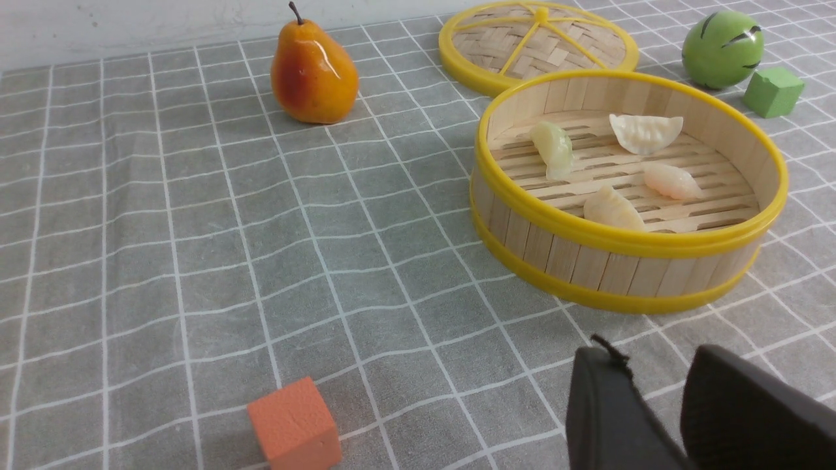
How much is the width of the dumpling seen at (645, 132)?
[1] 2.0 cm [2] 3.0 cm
[2]
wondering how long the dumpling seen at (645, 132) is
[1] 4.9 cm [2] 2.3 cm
[1]
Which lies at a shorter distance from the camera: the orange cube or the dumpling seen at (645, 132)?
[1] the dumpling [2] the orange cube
[2]
